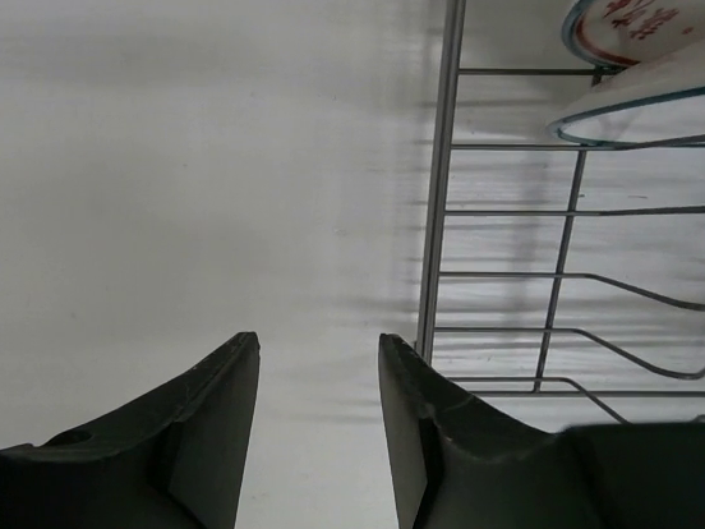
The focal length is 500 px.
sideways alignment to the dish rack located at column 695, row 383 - 22.7 centimeters right
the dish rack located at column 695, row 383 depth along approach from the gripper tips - 6.2 centimeters
